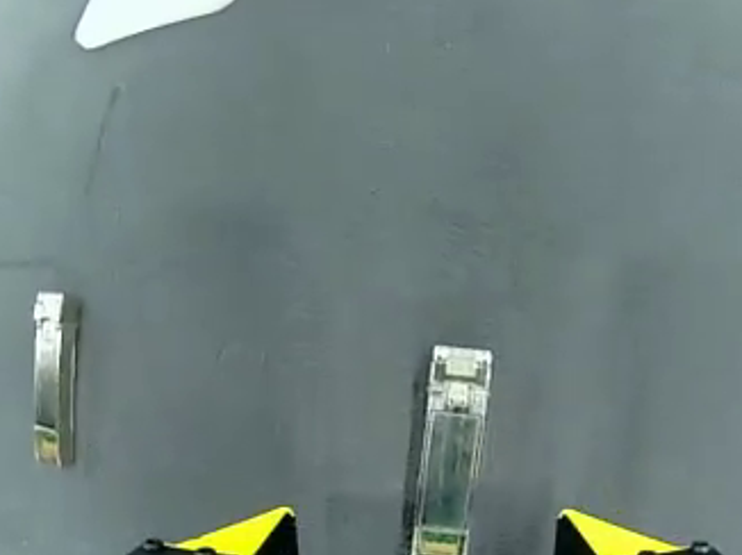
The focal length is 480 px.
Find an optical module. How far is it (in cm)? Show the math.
Location: (451, 435)
Edges: (419, 453), (480, 460)
Span in the image = sqrt((480 - 419)^2 + (460 - 453)^2) = 61 px
Real span: about 1.6 cm
Depth = focal length * real span / span in the image = 480 * 1.6 / 61 = 12.6 cm
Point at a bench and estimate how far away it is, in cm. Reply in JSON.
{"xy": [663, 196], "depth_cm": 12.7}
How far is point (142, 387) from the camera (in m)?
0.126
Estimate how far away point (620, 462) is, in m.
0.121
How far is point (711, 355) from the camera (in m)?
0.123
